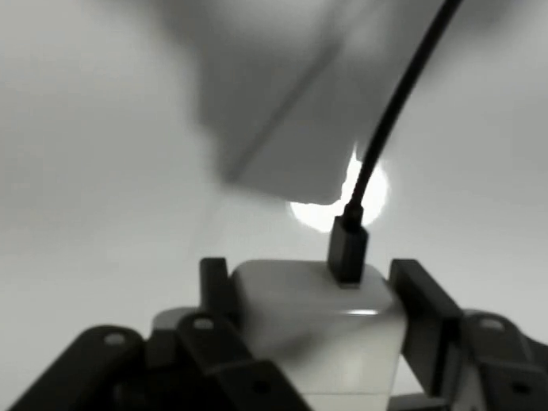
the adapter @ (319, 343) observed depth: 14.4 cm
the point at (371, 10) z distance from camera: 17.8 cm
the point at (439, 362) depth beyond the point at (482, 408): 4.3 cm
front-most of the point at (359, 5), the point at (247, 172): the point at (359, 5)
depth reading for the point at (185, 33): 18.2 cm
